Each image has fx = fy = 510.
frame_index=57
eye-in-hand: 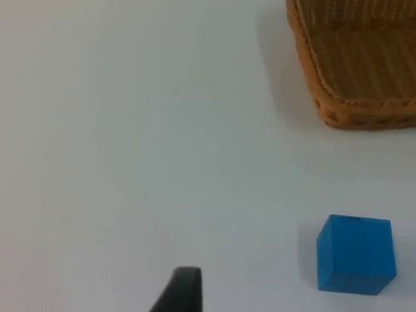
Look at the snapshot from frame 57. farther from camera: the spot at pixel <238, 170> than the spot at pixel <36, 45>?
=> no
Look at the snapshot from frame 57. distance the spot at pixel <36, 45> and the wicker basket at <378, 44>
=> Straight line: 38.8 centimetres.
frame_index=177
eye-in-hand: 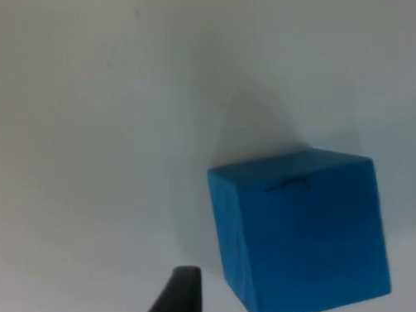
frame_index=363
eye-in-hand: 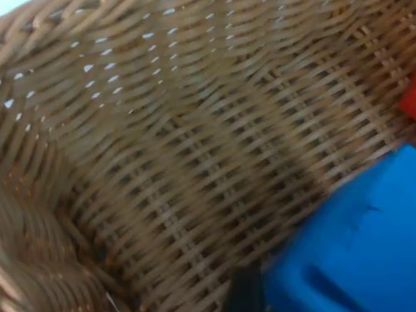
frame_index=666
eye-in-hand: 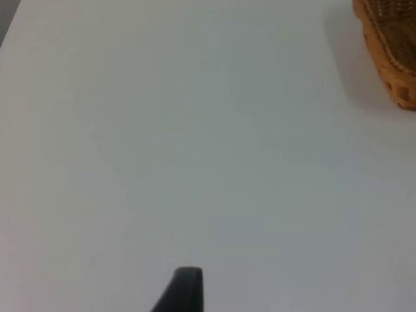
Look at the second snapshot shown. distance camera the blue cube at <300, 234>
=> Depth: 16.8 centimetres.
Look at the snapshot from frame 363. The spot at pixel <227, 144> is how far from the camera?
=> The camera is 19.5 centimetres from the spot at pixel <227, 144>.
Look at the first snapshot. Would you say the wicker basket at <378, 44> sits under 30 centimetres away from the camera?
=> no
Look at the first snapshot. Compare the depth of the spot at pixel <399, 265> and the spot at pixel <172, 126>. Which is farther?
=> Farther: the spot at pixel <172, 126>
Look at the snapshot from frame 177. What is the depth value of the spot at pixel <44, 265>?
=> Looks like 20.0 centimetres.
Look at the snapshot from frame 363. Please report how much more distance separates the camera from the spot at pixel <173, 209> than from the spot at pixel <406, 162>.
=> Looks like 3.6 centimetres.
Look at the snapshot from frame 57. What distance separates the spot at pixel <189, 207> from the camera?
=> About 46.5 centimetres.
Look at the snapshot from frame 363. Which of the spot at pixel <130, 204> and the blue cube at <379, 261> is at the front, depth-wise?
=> Looks like the blue cube at <379, 261>.
